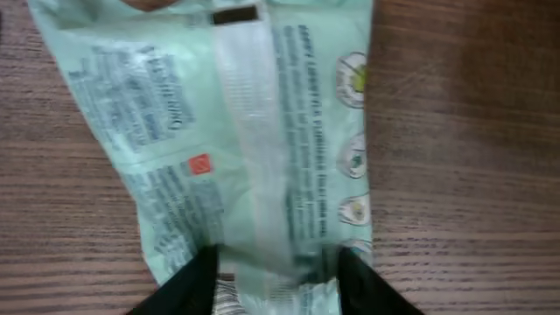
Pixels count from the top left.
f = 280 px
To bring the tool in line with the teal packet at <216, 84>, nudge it left.
